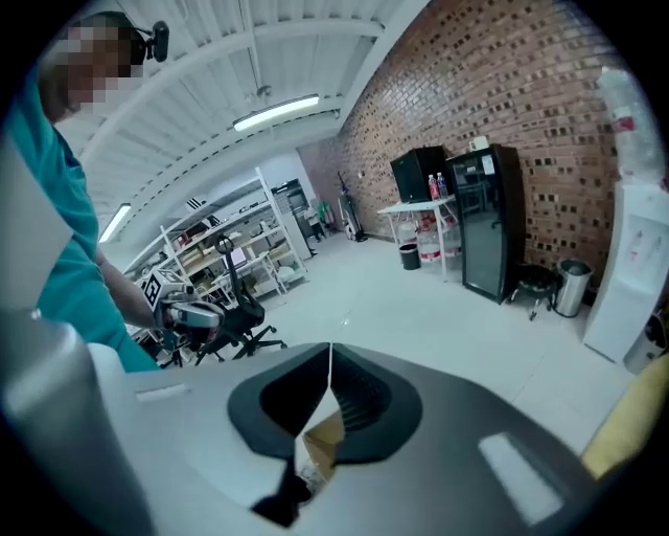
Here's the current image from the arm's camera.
Does the spot at pixel x=434, y=388 lie beyond 3 cm of the camera?
A) Yes
B) No
A
Is the spot at pixel x=367, y=373 in excess of 4 cm from the lens?
A) Yes
B) No
A
How far do you reckon the spot at pixel x=434, y=388 is from the spot at pixel x=367, y=373?
A) 1.2 cm
B) 5.2 cm
C) 3.2 cm
D) 2.0 cm
C
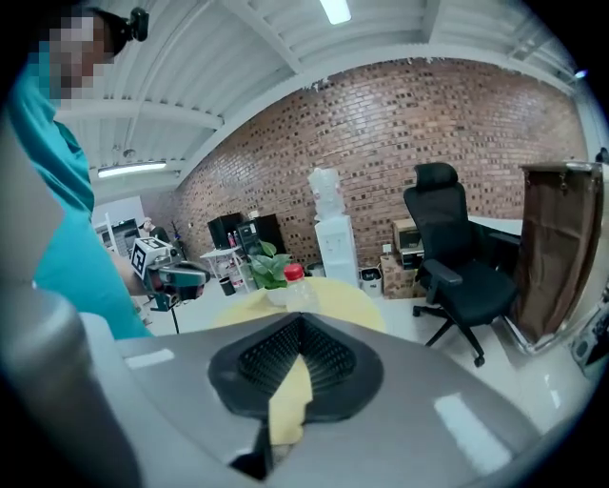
Does the spot at pixel x=190, y=283 lie beyond 12 cm of the camera?
A) No
B) Yes
B
Is the spot at pixel x=176, y=285 in excess of 14 cm from the lens?
A) No
B) Yes
B
How far do you reckon the spot at pixel x=174, y=284 is from the spot at pixel x=176, y=285?
0.4 cm.
